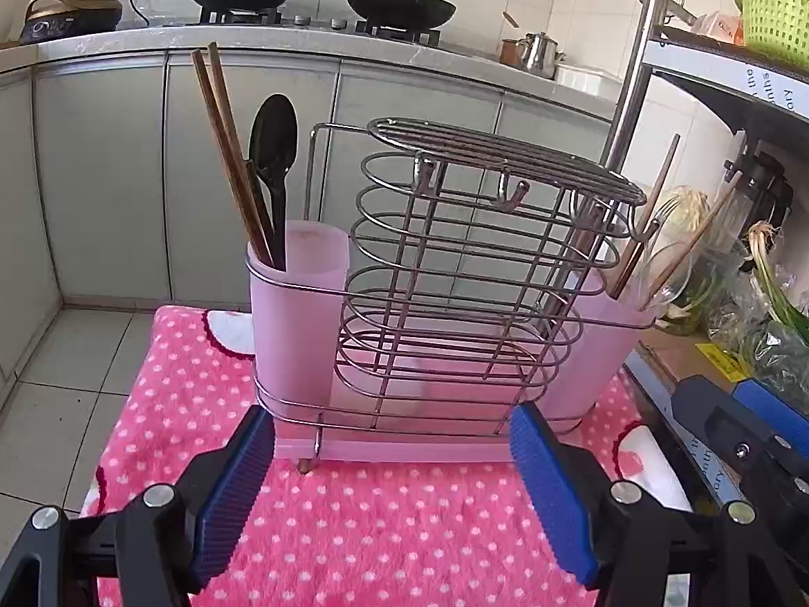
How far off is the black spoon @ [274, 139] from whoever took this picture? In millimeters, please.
229 millimeters
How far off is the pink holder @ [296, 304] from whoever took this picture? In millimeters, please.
227 millimeters
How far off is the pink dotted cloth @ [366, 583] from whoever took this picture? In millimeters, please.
232 millimeters
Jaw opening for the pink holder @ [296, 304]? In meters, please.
0.05 meters
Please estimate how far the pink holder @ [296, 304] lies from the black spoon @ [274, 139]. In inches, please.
4 inches
